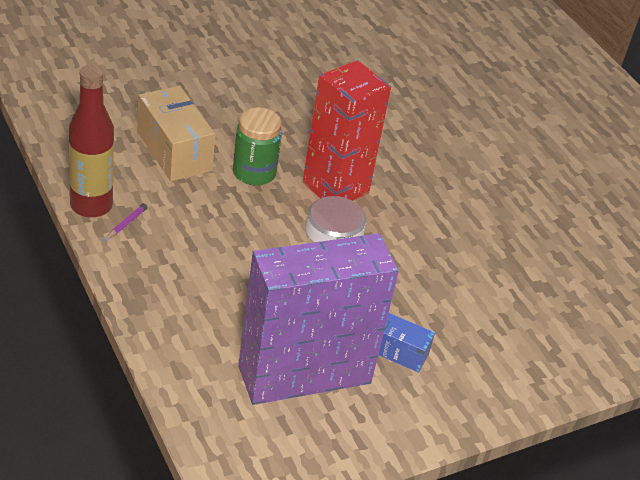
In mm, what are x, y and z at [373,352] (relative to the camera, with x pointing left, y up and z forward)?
(-67, -140, 1518)

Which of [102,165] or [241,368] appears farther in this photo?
[102,165]

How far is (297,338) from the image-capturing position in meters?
1.449

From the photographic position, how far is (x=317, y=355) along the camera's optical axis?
148.5 centimetres

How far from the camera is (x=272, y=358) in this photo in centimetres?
146.1

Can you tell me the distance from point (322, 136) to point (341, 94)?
0.093 meters

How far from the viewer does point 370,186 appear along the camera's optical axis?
5.981 feet

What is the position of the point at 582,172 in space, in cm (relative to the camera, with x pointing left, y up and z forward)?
(-41.7, 10.7, 193.6)

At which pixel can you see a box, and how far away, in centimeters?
(345, 131), 169.6 centimeters

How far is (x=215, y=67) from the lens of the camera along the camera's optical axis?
2.013 meters

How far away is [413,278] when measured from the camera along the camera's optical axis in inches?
67.45

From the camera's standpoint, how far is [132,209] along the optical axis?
68.56 inches

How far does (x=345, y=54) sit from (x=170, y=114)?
1.368ft

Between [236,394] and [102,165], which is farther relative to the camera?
[102,165]

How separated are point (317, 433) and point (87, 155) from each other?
0.490 meters

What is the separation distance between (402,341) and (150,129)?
1.720 feet

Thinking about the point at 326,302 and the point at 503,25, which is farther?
the point at 503,25

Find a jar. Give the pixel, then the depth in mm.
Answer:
[257, 146], 1753 mm

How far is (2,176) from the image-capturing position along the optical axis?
265.7 centimetres
